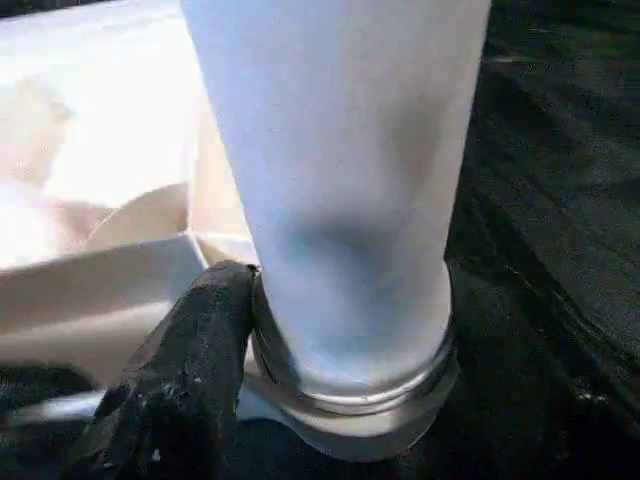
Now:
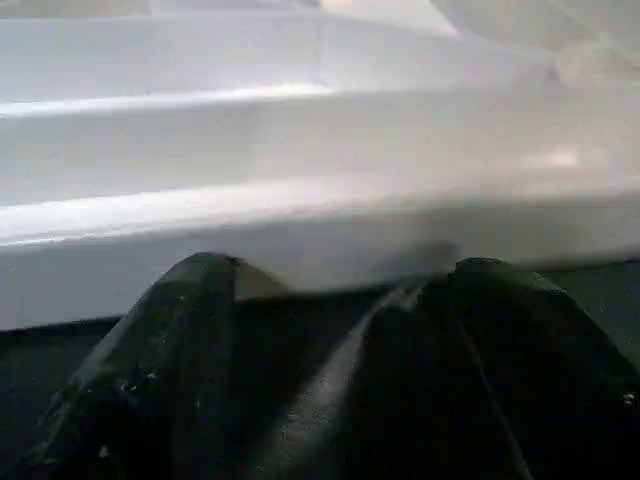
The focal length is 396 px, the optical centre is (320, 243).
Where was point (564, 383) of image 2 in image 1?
on the gripper
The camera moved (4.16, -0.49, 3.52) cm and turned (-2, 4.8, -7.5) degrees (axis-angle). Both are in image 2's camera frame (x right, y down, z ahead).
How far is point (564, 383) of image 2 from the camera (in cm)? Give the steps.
Match in image 1: it moves with the camera, so can't triangulate
Depth by eye ≈ 6.8 cm
